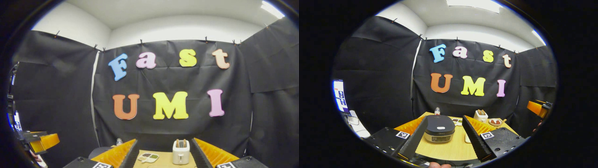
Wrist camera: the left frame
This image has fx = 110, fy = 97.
Input: The spot at pixel x=222, y=126: more than 1.6 m from the lens or not? Write 1 for yes and 0 for no.
Output: 0
Input: The white toaster at x=180, y=151: more than 0.31 m from the lens or not? Write 1 for yes and 0 for no.
Output: 1
Input: The divided dish at x=148, y=157: more than 0.5 m from the lens or not? Write 1 for yes and 0 for no.
Output: 1
Input: The spot at pixel x=220, y=42: more than 0.8 m from the lens or not? Write 1 for yes and 0 for no.
Output: 1
Input: The spot at pixel x=95, y=97: more than 0.5 m from the lens or not? Write 1 for yes and 0 for no.
Output: 1
